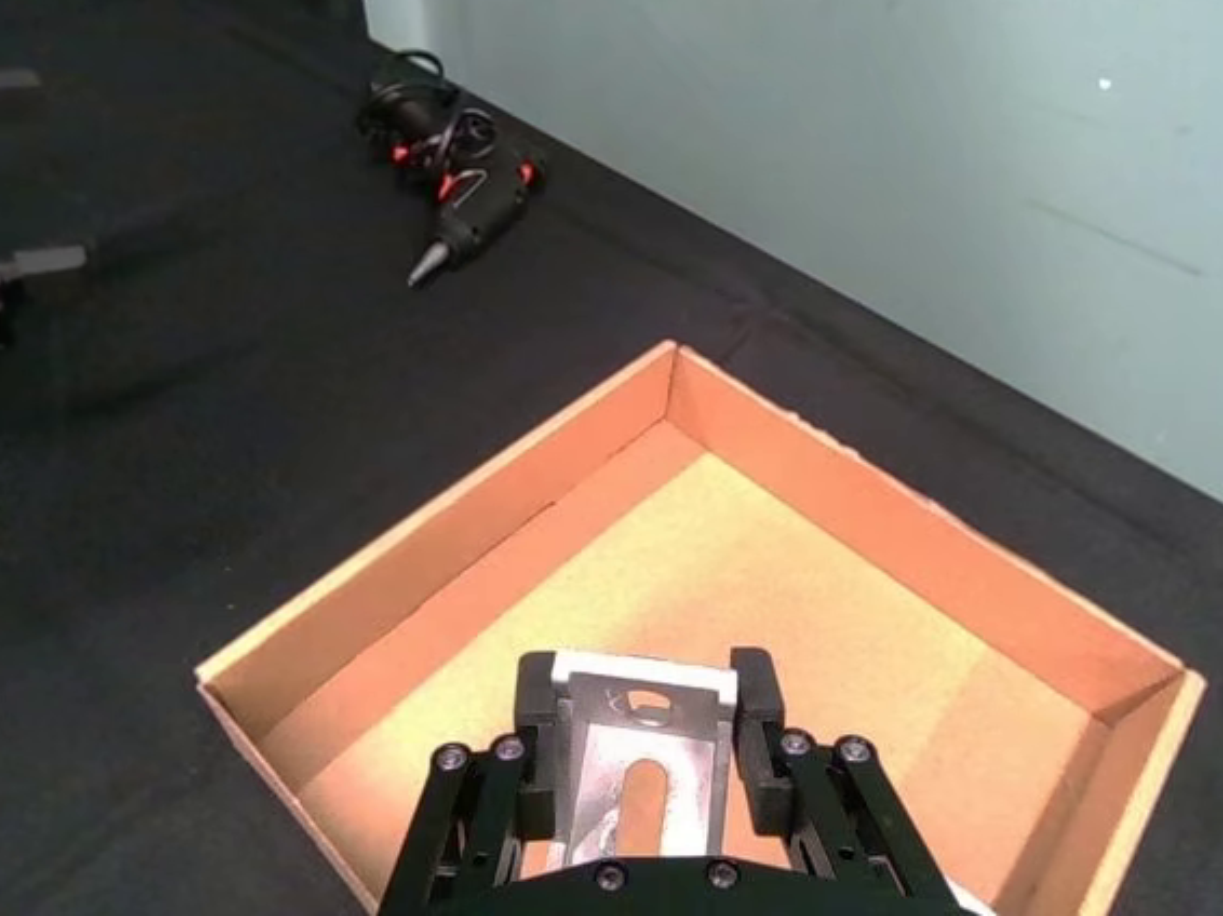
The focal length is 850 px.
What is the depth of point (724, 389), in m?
0.322
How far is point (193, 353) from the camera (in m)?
0.364
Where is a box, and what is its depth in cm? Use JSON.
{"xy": [675, 521], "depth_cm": 31.7}
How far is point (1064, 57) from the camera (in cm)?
54.1
